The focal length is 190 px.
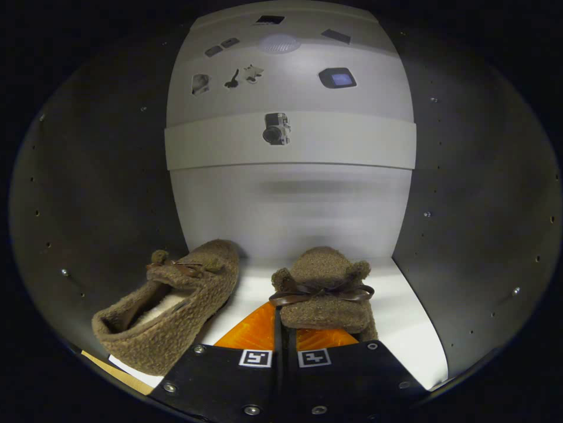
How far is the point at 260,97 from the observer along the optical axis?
193 mm

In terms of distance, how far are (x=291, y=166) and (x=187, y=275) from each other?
0.572ft

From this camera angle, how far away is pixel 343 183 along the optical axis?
8.76 inches

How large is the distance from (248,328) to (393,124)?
27.3 cm

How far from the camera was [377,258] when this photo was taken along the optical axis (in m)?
0.26

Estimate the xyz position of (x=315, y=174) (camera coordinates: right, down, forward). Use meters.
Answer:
(0.041, -0.050, 0.223)

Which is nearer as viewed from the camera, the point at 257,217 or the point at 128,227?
the point at 128,227

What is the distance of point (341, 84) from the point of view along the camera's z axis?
17.7 cm

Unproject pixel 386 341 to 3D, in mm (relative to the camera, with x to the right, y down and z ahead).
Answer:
(103, 144, 123)

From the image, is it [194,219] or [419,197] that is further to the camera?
[194,219]

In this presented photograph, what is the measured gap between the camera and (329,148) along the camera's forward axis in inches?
8.22

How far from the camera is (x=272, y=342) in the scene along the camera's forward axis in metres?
0.08

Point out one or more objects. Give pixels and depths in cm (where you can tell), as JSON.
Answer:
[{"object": "white shelf floor", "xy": [407, 329], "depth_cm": 13.0}, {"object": "shoe cabinet", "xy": [96, 194]}]

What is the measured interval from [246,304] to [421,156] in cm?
29.2

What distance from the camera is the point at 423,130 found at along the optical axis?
164mm

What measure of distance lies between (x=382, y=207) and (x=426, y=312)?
6.58 inches

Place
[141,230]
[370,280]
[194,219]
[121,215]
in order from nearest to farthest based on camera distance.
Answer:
[121,215], [141,230], [370,280], [194,219]

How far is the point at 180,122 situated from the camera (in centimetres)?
20.9
